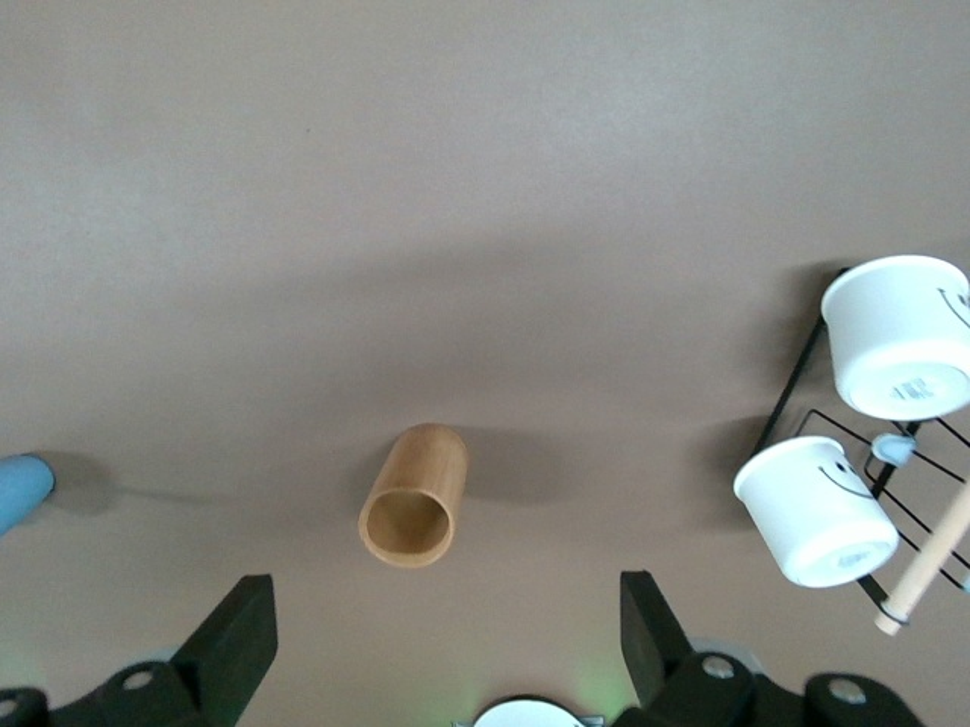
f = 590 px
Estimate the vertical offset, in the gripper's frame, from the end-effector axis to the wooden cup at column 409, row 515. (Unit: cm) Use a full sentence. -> For the arm to point straight at the wooden cup at column 409, row 515, its up/down shift in gripper coordinates is 12.6cm down.
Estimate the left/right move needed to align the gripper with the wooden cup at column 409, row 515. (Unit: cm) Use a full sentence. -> The arm's lateral step to align the jaws with the wooden cup at column 409, row 515 is 6.0cm left.
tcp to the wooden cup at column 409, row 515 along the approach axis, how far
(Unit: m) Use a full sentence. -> The axial distance from the jaws to the wooden cup at column 409, row 515 is 0.378m.
